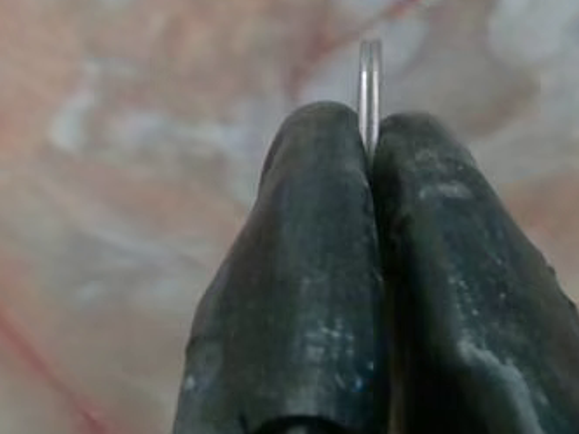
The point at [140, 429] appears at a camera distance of 31 cm.
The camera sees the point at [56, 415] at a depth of 29 cm.
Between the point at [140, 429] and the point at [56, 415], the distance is 4 cm.
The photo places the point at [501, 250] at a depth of 6 cm.
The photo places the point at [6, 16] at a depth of 20 cm.
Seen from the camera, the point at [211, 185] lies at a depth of 25 cm.
